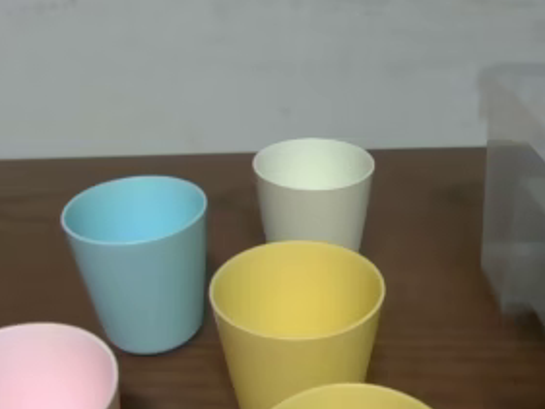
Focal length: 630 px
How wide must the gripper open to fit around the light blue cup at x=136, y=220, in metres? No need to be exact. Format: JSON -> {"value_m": 0.07}
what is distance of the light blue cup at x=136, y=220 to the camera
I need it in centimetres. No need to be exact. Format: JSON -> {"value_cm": 36}
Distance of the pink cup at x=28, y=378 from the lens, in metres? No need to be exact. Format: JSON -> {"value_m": 0.26}
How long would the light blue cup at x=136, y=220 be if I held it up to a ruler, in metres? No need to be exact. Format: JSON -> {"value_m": 0.10}
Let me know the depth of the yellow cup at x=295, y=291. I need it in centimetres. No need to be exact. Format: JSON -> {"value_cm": 32}
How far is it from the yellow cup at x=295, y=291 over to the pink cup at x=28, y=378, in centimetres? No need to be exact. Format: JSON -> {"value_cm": 13}
